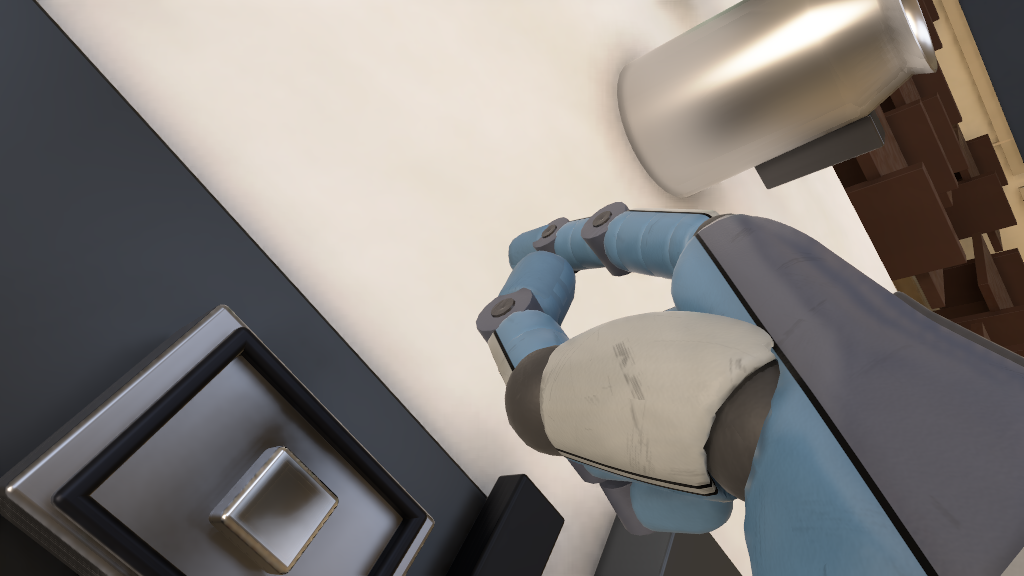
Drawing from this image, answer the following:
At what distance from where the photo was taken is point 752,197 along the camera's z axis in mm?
579

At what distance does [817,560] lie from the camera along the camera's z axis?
6.0 centimetres

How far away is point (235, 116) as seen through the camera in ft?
0.769

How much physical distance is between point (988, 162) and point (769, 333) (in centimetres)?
481.8

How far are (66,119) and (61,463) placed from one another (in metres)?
0.104

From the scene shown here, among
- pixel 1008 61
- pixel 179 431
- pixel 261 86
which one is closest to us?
pixel 179 431

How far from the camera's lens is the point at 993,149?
3.814 meters

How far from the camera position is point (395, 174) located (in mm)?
282

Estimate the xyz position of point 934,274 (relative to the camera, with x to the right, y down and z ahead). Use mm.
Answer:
(1402, -45, 2099)

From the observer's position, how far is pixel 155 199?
0.632ft

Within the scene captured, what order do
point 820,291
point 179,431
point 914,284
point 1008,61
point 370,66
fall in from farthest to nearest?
point 914,284, point 1008,61, point 370,66, point 179,431, point 820,291

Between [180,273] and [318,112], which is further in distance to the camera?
[318,112]

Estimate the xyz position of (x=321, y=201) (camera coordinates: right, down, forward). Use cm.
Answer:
(-7.6, -3.4, 25.1)

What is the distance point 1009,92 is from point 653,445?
15.657ft

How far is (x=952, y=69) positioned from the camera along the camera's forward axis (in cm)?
377.4

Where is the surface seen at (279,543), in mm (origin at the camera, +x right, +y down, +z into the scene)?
(-54, 59, 147)

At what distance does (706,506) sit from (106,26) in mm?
232

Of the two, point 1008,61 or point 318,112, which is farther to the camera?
point 1008,61

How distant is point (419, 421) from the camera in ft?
0.841

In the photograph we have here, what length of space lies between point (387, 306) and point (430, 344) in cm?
2.6

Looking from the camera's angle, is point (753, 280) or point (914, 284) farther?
point (914, 284)

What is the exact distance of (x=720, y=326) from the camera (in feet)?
0.273

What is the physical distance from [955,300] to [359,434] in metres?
4.125
